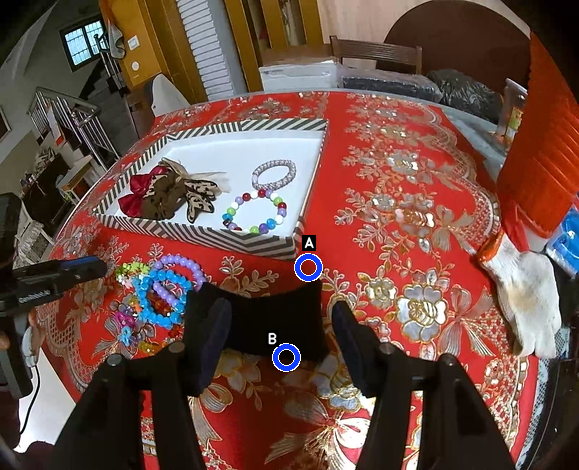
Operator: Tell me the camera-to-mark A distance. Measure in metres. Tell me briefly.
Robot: The distance between the lens and mark A is 0.193 meters.
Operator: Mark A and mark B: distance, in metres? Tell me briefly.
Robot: The real-world distance between mark A and mark B is approximately 0.083 meters.
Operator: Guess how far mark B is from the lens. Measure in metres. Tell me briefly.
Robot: The camera sees mark B at a depth of 0.134 meters.
